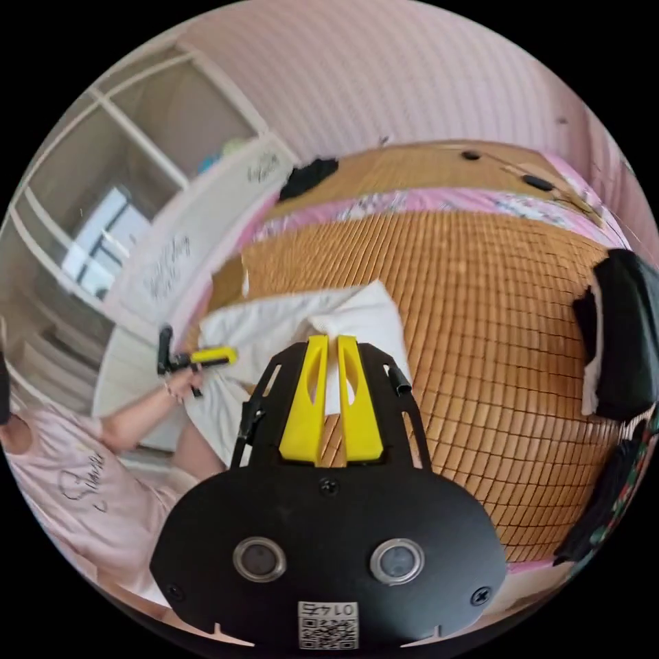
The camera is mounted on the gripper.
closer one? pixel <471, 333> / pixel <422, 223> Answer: pixel <471, 333>
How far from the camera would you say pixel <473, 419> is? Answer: around 27.3 centimetres
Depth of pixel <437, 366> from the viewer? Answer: around 34.7 centimetres
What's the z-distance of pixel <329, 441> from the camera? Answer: around 36.3 centimetres
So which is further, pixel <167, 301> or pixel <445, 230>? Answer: pixel <167, 301>
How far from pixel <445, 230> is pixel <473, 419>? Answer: around 51.5 centimetres
